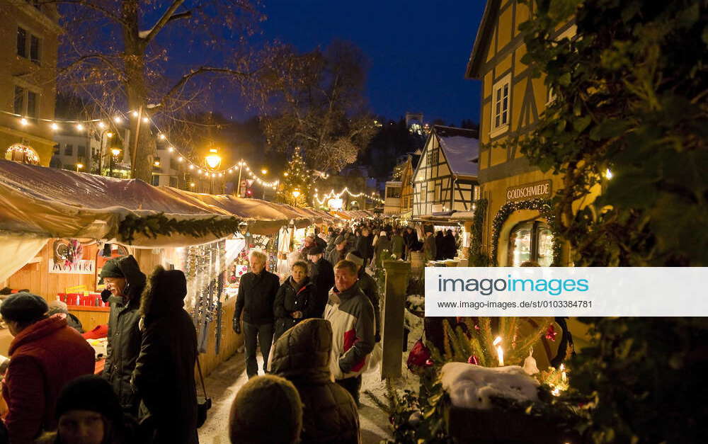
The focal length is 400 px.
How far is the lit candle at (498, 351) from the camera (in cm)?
250.8
